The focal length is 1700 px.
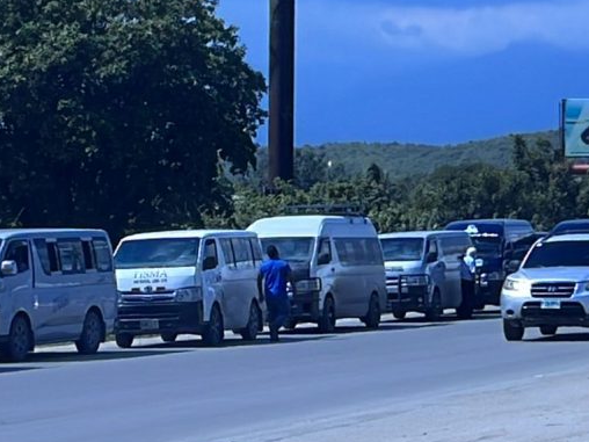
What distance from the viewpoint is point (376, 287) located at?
35854 millimetres

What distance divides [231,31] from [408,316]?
28.1ft

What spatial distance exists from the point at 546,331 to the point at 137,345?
23.9 feet

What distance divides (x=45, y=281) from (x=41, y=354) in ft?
6.89

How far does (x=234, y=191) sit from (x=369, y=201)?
24.3 feet

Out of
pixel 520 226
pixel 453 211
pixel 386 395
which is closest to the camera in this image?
pixel 386 395

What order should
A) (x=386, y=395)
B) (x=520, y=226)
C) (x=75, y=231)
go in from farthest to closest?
(x=520, y=226) → (x=75, y=231) → (x=386, y=395)

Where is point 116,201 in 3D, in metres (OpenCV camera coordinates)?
(-4.53, -0.50, 43.23)

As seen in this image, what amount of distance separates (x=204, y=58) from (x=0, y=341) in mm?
18195

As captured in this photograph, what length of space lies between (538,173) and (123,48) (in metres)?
40.2

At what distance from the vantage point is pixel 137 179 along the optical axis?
139 feet

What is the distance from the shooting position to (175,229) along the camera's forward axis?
4381 cm

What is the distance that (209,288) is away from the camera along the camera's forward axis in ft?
95.8

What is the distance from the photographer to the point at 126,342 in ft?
97.5

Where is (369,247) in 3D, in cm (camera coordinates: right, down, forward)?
(158, 56, 3623)

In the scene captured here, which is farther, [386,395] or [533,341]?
[533,341]

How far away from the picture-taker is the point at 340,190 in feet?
178

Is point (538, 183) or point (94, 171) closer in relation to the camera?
point (94, 171)

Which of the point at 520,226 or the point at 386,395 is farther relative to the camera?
the point at 520,226

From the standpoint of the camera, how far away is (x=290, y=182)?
5044 centimetres

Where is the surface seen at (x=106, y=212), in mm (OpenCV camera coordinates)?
(-4786, -207, 43152)

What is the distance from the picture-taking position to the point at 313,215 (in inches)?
1489

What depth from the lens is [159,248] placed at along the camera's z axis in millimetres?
30039
